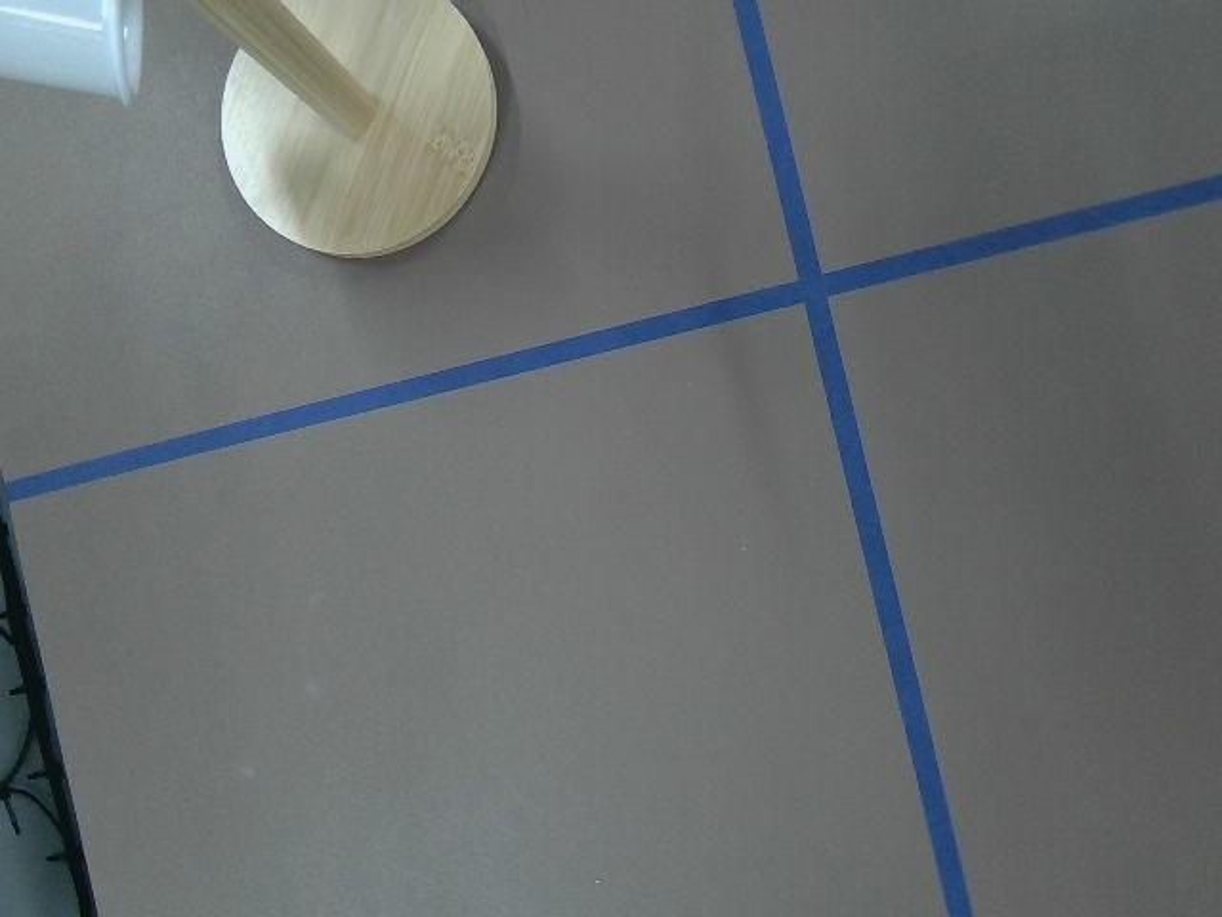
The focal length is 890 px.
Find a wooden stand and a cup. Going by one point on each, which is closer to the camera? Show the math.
Wooden stand: at (358, 109), depth ≈ 38.2 cm
Cup: at (79, 46), depth ≈ 28.0 cm
Comparison: 28.0 < 38.2
Closer: cup
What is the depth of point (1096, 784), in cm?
36.8
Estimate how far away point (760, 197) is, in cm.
38.5
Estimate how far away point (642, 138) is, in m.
0.392
